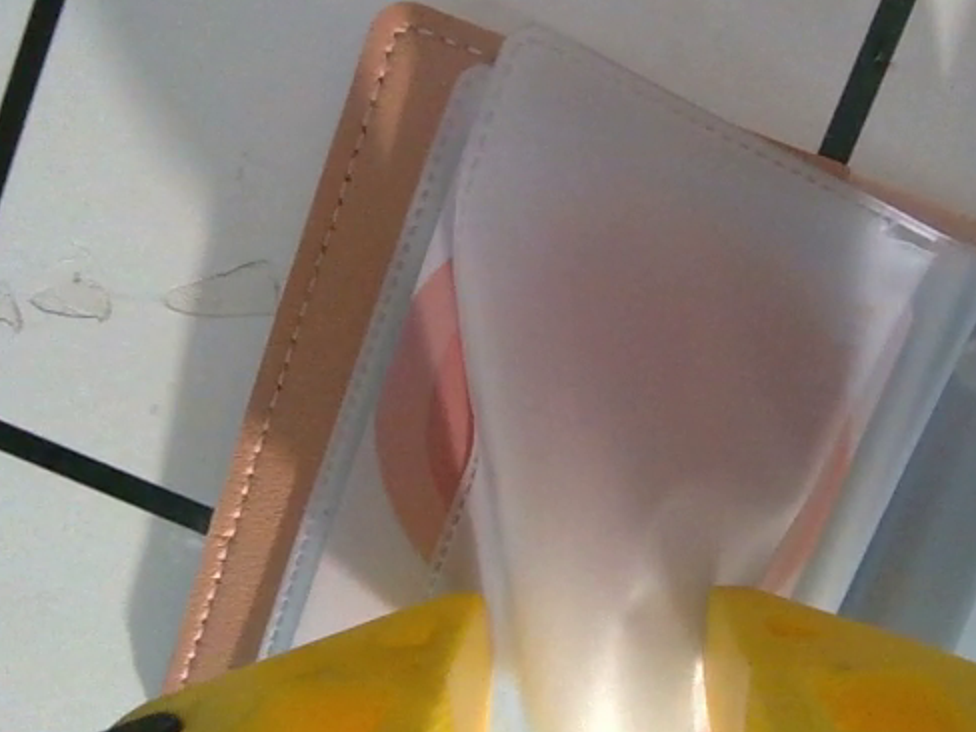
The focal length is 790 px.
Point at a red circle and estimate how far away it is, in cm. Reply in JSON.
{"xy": [415, 435], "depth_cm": 9.9}
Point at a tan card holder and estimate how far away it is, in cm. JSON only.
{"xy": [309, 315], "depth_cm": 10.0}
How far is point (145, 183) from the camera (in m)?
0.101
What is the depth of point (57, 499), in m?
0.105
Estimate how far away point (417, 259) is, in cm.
9.9
